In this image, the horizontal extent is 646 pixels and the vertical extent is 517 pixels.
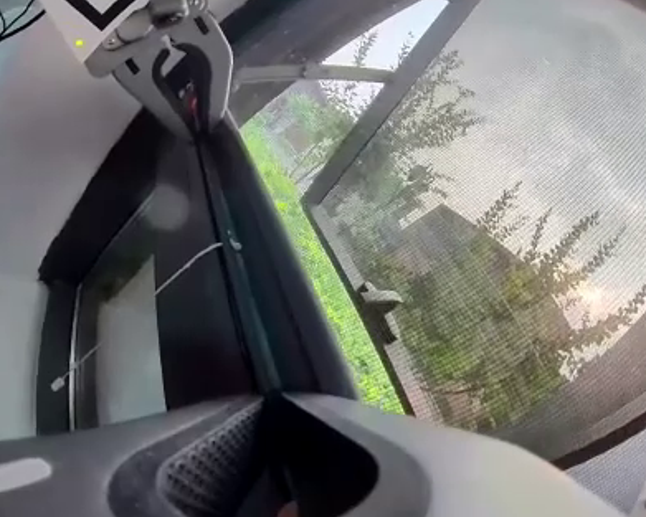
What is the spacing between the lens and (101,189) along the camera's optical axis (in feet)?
1.258

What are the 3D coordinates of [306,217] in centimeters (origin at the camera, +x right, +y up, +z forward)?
(-3.9, 10.1, 61.3)

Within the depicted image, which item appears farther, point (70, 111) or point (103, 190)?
point (103, 190)

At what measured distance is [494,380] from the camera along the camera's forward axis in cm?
33.6

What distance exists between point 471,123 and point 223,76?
1.399ft

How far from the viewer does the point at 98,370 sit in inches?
17.25

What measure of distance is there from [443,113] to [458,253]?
267mm

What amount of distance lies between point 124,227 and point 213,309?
1.799 ft

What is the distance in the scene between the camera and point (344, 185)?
22.96 inches

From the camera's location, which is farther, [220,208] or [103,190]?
[103,190]

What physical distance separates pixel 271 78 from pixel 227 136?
298mm

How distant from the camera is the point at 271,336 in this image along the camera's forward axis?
0.116 m

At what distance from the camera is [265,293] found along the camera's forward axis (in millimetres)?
125

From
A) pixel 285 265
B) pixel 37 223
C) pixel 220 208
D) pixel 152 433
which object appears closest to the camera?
pixel 152 433

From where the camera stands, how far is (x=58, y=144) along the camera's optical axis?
27.7 centimetres

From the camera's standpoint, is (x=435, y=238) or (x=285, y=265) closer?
(x=285, y=265)

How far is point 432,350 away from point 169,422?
1.403ft

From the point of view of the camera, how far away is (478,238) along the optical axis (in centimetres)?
40.1

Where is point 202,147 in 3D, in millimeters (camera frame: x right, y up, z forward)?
(-105, 102, 200)

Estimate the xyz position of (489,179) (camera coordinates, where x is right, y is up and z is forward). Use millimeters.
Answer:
(281, 130, 391)

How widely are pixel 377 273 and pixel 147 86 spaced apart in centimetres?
45.6

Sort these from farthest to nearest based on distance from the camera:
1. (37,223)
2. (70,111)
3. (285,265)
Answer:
(37,223)
(70,111)
(285,265)

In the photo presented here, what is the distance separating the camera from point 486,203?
1.296 ft
